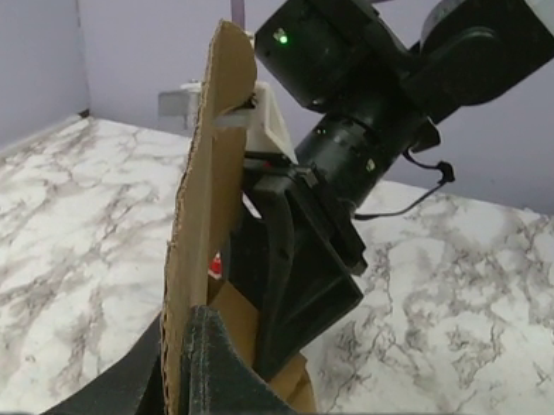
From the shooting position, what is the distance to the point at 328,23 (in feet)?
1.163

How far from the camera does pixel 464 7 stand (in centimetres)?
32.5

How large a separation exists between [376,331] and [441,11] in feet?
0.814

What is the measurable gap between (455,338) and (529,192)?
1.076ft

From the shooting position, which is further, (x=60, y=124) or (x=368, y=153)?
(x=60, y=124)

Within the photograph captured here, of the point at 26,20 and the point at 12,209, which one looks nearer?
the point at 12,209

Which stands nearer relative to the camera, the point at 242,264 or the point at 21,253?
the point at 242,264

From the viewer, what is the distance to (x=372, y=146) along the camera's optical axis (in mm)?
362

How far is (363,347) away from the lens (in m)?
0.447

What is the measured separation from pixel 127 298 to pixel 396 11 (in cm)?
46.7

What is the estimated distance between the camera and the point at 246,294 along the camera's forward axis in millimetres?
349

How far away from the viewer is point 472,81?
0.335 m

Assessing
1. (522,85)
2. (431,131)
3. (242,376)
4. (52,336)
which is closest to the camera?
(242,376)

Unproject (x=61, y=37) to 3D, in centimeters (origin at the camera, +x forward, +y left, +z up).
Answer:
(81.2, 32.1, 25.4)

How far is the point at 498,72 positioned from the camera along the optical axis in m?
0.330

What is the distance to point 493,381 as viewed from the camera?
1.404 ft

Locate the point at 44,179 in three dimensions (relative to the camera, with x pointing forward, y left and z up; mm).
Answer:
(656, 285, 34)

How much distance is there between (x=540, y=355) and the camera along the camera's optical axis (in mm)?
460

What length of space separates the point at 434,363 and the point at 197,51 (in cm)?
55.3

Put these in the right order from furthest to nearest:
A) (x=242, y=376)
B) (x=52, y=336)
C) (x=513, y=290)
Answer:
(x=513, y=290) → (x=52, y=336) → (x=242, y=376)

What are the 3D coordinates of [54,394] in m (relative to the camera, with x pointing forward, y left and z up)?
(0.369, 0.158, -0.133)

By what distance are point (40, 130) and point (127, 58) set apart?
173 millimetres

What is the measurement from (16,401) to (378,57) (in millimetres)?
332
